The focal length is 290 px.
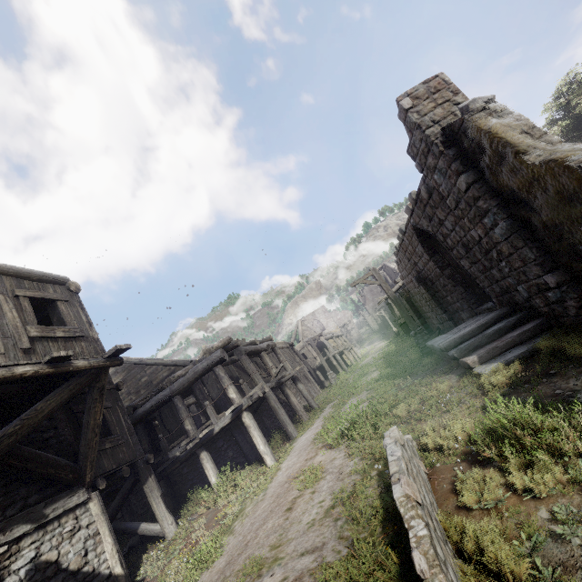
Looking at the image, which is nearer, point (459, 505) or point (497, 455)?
point (459, 505)

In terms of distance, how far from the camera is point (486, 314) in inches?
415

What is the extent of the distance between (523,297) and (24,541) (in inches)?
531

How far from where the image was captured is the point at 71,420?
8.88 metres

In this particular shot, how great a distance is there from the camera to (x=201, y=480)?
13.8m

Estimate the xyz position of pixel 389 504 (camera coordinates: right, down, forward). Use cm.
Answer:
(153, 331, 452)

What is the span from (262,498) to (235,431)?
621 centimetres

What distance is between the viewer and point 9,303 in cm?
698

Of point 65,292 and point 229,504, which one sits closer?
point 65,292

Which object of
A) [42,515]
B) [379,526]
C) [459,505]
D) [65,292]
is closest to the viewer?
[459,505]

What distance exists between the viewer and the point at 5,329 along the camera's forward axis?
6.55 meters

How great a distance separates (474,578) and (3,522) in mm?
8880

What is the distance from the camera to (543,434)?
384 centimetres

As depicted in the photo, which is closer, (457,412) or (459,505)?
(459,505)

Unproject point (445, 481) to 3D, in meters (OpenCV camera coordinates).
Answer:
(2.36, 2.92, 4.46)

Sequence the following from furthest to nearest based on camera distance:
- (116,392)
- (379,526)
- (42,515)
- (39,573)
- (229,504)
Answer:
(116,392), (229,504), (42,515), (39,573), (379,526)

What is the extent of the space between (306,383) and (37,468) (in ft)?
66.1

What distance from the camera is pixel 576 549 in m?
2.64

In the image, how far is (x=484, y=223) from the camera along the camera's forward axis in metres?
7.17

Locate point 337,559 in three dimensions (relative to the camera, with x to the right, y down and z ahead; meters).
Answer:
(0.63, 3.62, 3.92)

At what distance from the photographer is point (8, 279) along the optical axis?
7.38 m

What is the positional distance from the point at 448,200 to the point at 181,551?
1211 cm

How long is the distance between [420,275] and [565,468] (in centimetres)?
1225
